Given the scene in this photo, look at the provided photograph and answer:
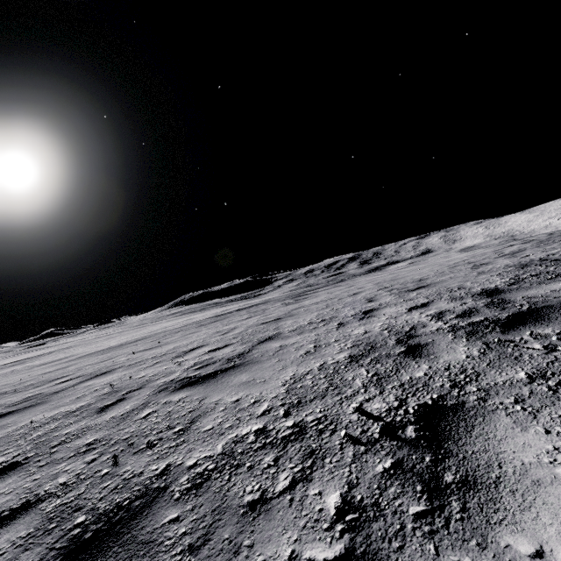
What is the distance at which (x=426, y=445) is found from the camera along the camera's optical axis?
1.71 meters

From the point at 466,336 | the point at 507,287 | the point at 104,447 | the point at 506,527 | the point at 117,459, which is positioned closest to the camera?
the point at 506,527

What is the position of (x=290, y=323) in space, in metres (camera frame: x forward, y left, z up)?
(6.86, -0.25, -1.06)

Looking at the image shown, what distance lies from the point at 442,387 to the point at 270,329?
4831 millimetres

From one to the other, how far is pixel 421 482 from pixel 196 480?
143cm

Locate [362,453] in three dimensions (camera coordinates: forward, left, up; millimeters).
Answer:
(1781, -520, -1099)

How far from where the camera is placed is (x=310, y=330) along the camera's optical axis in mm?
5473

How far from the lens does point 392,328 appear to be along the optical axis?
13.8 ft

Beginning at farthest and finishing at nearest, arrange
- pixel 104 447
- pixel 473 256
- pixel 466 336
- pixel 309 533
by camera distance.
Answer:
pixel 473 256 → pixel 466 336 → pixel 104 447 → pixel 309 533

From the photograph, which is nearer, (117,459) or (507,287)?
(117,459)

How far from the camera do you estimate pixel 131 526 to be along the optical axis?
1.68 meters

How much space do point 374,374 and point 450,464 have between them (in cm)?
129

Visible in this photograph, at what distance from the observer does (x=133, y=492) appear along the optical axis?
1.99 metres

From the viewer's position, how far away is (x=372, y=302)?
689 cm

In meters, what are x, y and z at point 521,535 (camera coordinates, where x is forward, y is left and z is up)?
(1.11, -0.95, -1.01)

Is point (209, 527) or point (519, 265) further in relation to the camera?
point (519, 265)

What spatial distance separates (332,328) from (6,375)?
55.5 feet

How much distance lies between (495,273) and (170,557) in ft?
25.9

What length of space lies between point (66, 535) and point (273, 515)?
1.36 meters

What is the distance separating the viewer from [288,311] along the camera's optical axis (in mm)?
9453

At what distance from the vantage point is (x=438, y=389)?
226 cm

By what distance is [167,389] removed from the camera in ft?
13.2

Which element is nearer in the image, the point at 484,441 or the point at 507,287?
the point at 484,441
